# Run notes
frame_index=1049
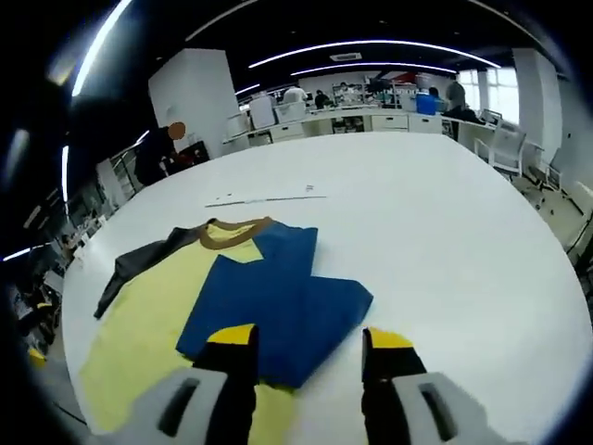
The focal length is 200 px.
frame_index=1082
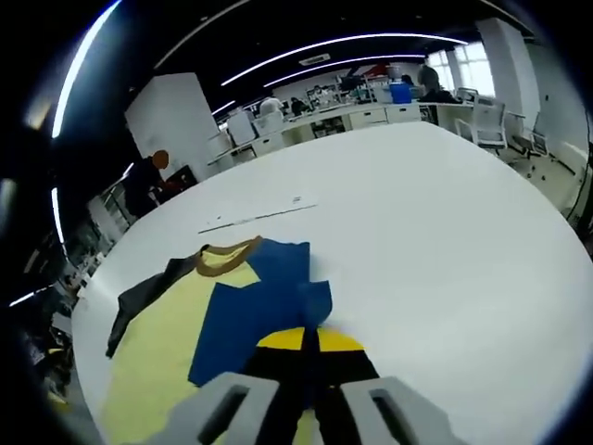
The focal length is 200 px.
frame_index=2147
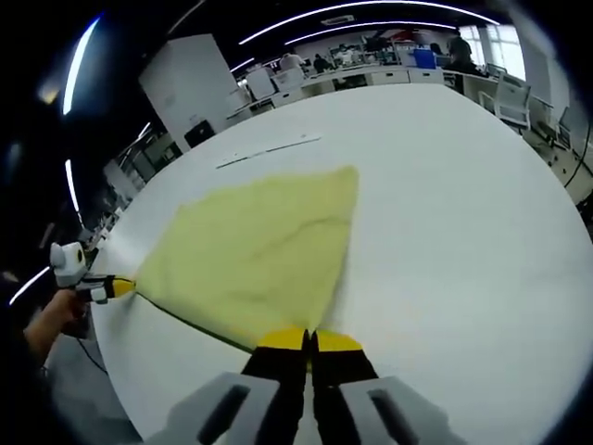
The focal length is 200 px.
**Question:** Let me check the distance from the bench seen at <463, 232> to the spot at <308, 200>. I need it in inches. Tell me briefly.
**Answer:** The distance is about 6.1 inches.

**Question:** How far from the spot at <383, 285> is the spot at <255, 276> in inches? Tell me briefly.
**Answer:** They're about 4.0 inches apart.

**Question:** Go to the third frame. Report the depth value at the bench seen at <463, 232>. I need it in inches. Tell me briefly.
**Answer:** Around 5.0 inches.

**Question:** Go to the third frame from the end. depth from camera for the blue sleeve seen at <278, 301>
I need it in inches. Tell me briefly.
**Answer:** Close to 6.3 inches.

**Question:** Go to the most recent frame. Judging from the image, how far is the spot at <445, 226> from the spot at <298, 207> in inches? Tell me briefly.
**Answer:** Straight line: 5.6 inches.

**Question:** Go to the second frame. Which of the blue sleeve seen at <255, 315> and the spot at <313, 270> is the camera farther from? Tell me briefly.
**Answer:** Farther: the spot at <313, 270>

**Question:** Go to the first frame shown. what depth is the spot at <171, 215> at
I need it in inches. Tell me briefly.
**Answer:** I'd say 18.1 inches.

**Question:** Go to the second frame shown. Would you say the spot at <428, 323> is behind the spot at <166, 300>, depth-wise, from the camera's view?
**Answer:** no

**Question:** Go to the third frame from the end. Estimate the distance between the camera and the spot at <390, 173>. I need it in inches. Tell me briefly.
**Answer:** 14.3 inches or so.

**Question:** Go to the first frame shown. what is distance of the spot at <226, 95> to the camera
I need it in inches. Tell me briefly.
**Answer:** Looks like 94.9 inches.

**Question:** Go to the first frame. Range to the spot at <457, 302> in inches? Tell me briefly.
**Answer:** 5.3 inches.

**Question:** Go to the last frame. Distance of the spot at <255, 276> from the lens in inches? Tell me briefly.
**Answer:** About 6.2 inches.

